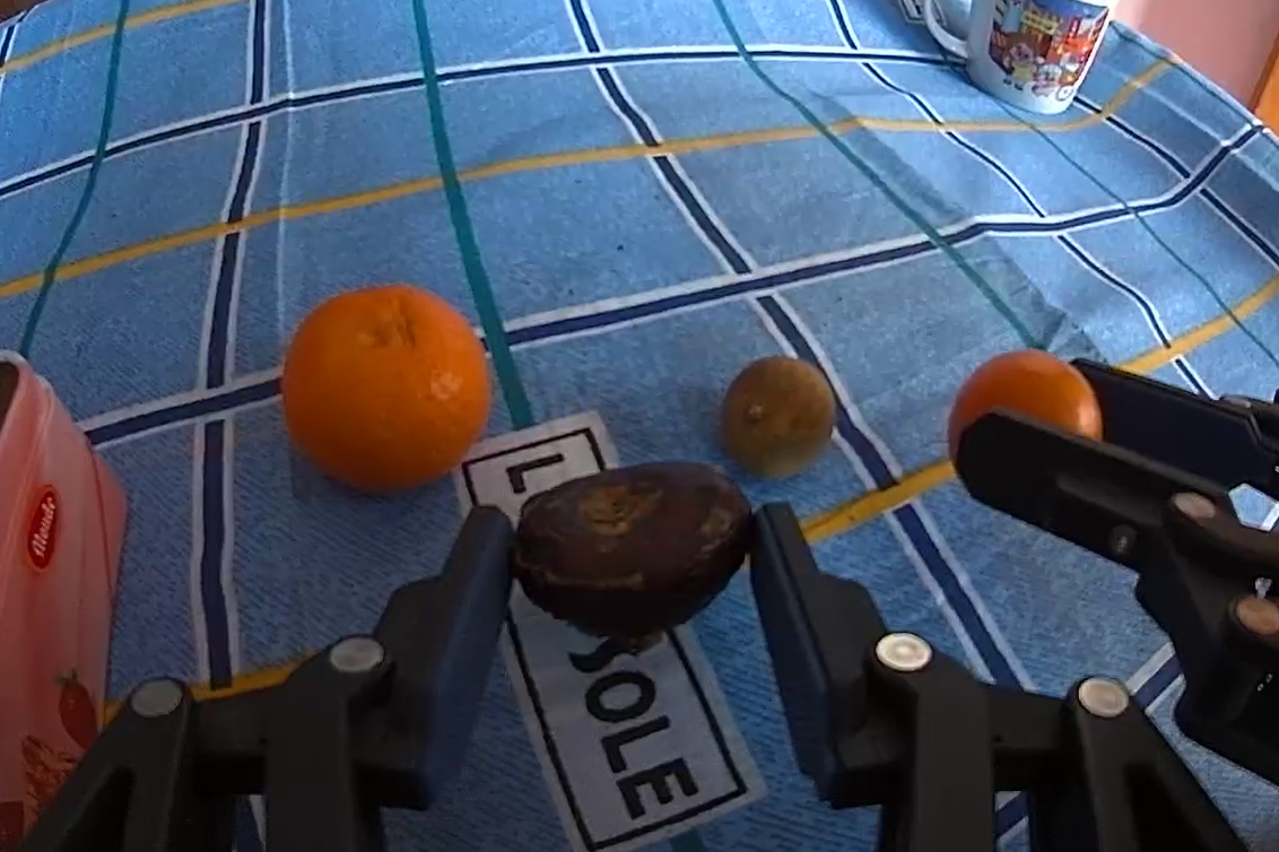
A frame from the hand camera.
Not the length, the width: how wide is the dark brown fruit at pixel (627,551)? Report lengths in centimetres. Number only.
4.0
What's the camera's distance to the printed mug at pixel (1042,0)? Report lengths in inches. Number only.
11.5
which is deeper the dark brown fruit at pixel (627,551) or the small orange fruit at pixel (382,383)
small orange fruit
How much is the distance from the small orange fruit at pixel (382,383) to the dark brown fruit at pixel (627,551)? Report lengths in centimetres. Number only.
5.9
